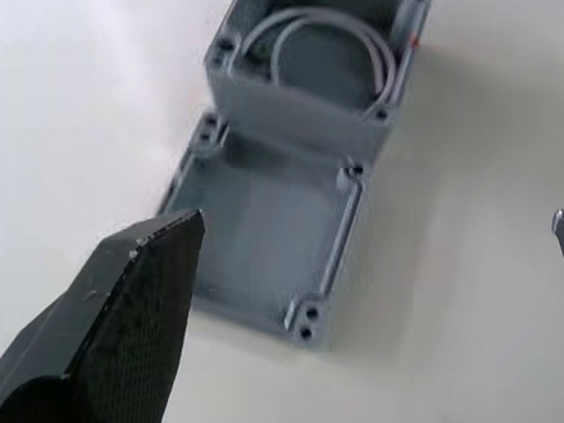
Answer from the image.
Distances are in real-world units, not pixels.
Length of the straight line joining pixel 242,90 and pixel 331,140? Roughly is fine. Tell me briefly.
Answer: approx 0.04 m
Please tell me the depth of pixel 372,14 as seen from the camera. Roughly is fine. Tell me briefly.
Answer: About 0.22 m from the camera.
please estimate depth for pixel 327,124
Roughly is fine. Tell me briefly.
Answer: Maybe 0.19 m.
